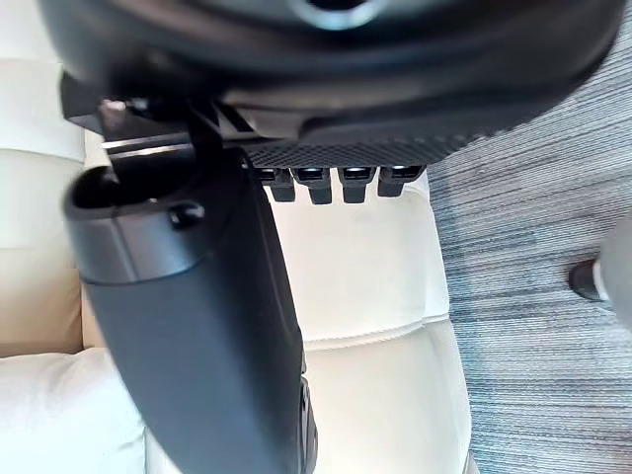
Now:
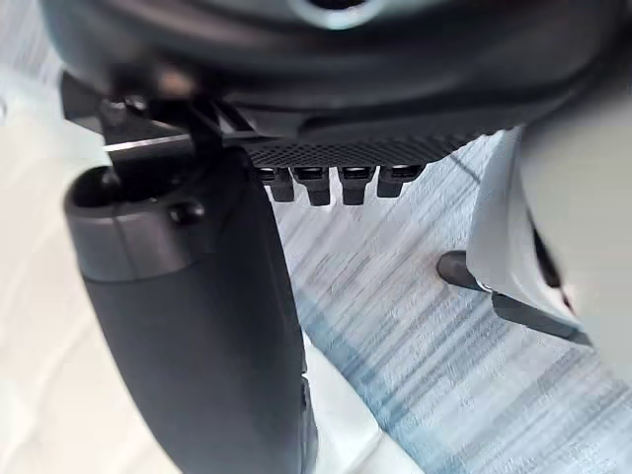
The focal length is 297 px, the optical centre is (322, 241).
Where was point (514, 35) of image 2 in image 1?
on the gripper
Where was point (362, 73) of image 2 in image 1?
on the gripper
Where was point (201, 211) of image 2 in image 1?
on the gripper
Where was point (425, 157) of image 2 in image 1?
on the gripper
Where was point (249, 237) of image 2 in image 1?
on the gripper
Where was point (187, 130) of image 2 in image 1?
on the gripper
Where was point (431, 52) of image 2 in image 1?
on the gripper
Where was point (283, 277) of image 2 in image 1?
on the gripper
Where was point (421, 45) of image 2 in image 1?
on the gripper
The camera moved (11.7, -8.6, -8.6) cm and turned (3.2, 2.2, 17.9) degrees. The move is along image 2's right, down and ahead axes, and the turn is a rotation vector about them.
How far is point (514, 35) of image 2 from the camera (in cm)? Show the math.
Same point in image 1: it moves with the camera, so can't triangulate
Depth by eye ≈ 4.0 cm
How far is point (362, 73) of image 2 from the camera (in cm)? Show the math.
Same point in image 1: it moves with the camera, so can't triangulate
Depth by eye ≈ 4.4 cm
